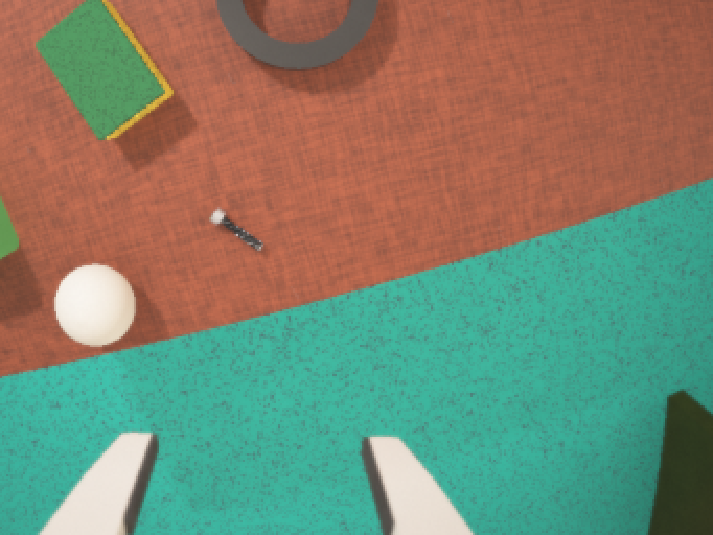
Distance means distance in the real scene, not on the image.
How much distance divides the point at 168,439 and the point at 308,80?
1105 millimetres

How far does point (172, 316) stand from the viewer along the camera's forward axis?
1.306 feet

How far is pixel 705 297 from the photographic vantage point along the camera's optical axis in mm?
1304

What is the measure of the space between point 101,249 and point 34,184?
0.08 meters

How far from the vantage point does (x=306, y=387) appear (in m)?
1.21

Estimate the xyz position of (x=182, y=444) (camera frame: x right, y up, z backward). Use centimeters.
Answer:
(-41.7, -44.5, -121.7)

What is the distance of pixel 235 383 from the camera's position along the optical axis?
46.59 inches

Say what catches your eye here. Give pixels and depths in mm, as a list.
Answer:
- sponge (103,67): 306 mm
- ball (95,306): 329 mm
- bolt (235,228): 375 mm

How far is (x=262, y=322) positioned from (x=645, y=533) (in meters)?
1.58

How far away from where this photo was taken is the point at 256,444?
123.9 centimetres

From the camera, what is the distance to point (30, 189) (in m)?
0.35

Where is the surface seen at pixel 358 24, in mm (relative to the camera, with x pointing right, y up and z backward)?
(6, 163, -331)

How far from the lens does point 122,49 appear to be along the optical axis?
0.999 ft

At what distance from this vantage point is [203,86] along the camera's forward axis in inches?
13.84
